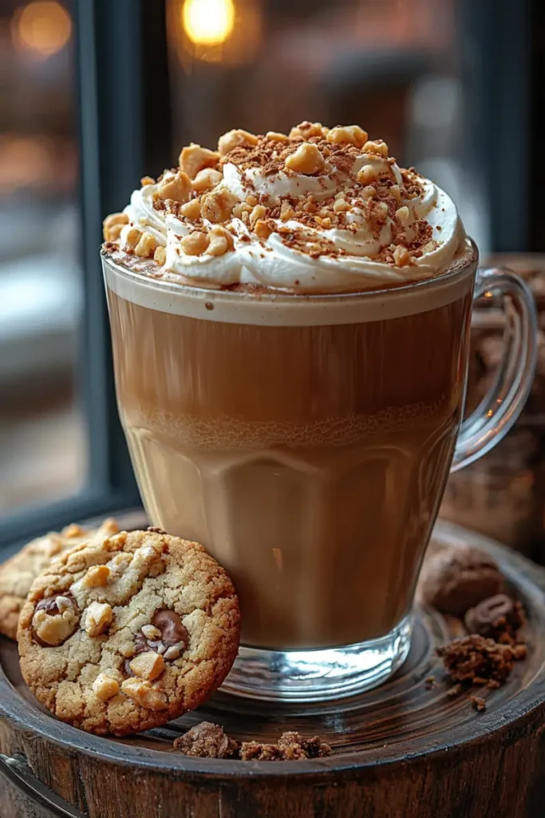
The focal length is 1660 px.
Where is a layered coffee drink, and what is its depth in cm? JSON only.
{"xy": [295, 372], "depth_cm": 39.9}
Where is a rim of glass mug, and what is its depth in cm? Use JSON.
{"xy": [288, 302], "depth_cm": 39.2}
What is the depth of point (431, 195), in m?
0.426
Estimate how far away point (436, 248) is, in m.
0.411
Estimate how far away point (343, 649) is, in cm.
43.7
